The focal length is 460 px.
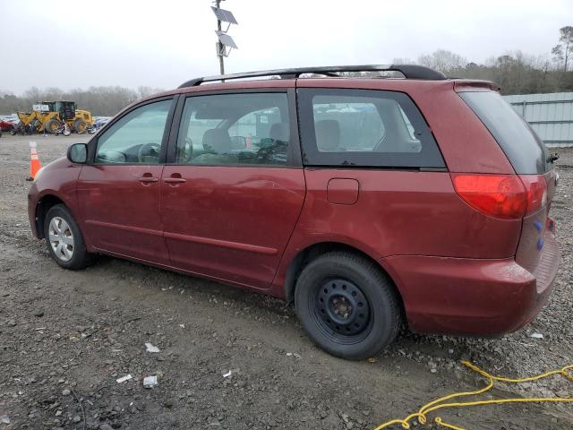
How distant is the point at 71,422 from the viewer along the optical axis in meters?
2.38

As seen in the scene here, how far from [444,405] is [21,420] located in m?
2.24

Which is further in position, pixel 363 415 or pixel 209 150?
pixel 209 150

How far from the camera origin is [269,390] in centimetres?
267

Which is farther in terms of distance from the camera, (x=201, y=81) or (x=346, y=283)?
(x=201, y=81)

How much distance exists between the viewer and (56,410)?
2479 mm

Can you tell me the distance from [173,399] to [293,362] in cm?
77

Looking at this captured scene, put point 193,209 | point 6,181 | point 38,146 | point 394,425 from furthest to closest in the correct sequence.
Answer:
point 38,146, point 6,181, point 193,209, point 394,425

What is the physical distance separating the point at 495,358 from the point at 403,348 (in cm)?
58

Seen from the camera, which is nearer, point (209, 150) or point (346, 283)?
point (346, 283)

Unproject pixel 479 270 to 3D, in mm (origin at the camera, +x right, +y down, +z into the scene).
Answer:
(1004, 291, 2402)

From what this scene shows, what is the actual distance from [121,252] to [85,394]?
1.65 m

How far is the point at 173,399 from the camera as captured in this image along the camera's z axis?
2.59m

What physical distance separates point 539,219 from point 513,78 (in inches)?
1489

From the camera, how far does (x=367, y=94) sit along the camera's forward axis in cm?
277

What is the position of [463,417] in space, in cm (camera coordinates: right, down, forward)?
(93, 106, 242)

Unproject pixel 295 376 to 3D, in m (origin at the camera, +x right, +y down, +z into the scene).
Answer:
(0.05, 0.98, 2.79)

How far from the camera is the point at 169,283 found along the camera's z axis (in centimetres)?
422

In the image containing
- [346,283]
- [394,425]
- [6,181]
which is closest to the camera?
[394,425]

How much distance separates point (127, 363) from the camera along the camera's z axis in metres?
2.94

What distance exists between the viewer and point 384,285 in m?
2.69

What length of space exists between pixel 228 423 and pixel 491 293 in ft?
5.00

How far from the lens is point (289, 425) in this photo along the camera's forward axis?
2.38 m
